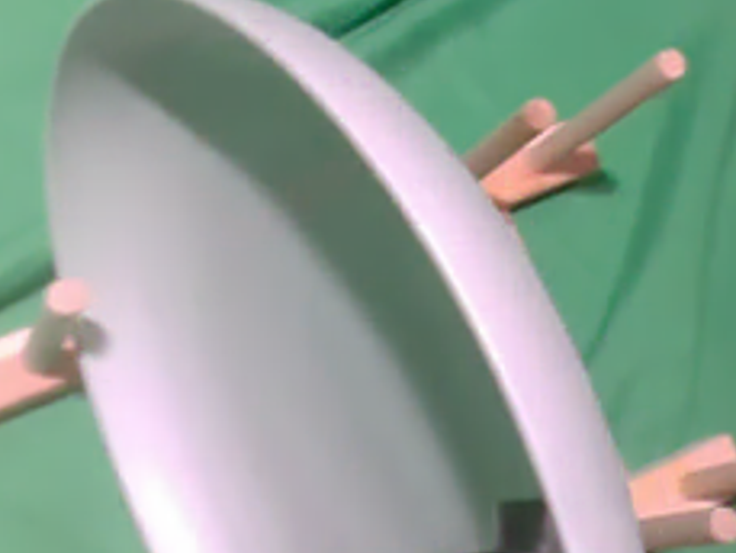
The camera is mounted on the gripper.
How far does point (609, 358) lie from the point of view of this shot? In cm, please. 47.6 cm.
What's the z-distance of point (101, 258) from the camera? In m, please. 0.337 m.
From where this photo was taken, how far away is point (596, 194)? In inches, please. 19.2 in.
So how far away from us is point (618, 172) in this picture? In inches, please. 19.4 in.
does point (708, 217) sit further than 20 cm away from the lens Yes.
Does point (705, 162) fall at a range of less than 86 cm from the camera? Yes.
